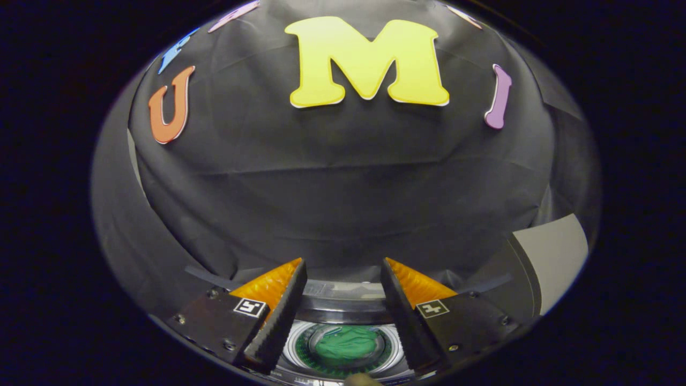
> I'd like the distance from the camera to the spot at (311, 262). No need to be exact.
Somewhere near 70 centimeters.
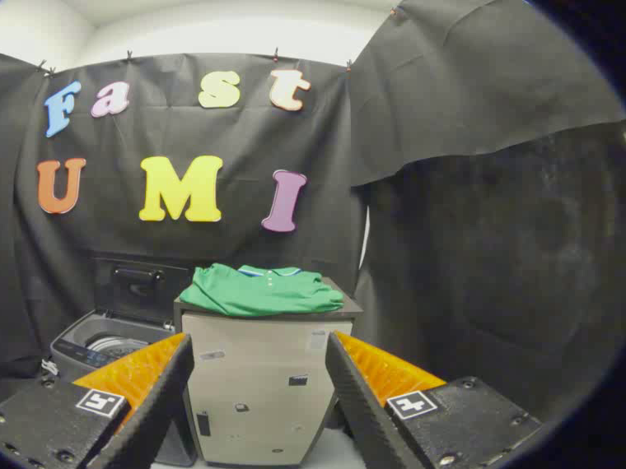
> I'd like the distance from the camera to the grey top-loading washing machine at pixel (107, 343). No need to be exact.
Somewhere near 57 centimeters.
